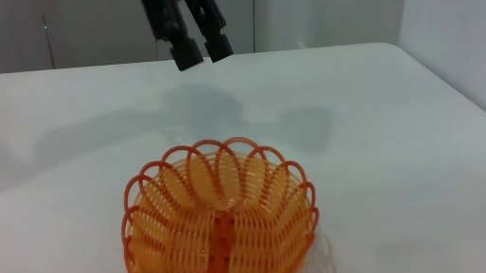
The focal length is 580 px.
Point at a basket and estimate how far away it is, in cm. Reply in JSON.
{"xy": [220, 224], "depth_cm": 46.7}
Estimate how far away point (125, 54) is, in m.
2.125
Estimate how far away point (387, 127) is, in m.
0.634
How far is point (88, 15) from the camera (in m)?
2.013
